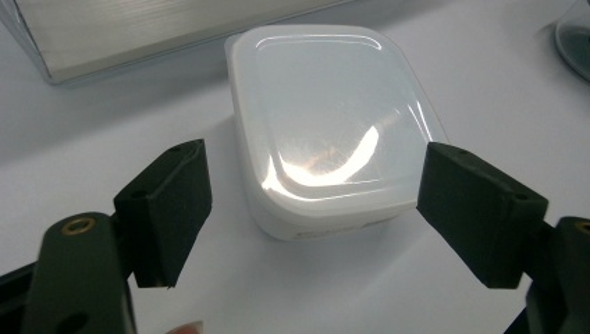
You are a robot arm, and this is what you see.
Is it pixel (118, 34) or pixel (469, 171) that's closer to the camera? pixel (469, 171)
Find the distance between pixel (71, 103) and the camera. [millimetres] about 202 millimetres
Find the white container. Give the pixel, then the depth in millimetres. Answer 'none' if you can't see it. (327, 125), 156 millimetres
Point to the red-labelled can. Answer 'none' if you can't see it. none
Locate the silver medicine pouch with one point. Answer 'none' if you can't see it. none
